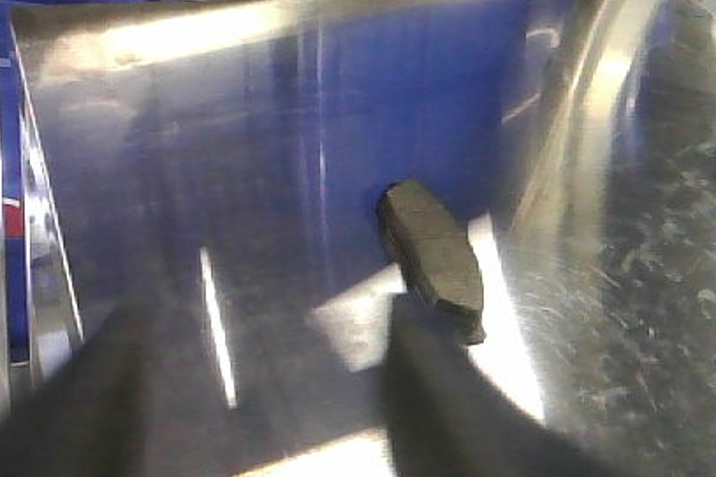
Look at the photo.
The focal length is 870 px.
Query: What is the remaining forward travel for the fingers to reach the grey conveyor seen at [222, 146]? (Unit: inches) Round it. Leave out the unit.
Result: 15
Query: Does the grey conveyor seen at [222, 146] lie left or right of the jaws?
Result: left
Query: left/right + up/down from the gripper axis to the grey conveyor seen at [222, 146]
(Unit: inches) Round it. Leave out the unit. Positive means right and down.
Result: [-1, 5]
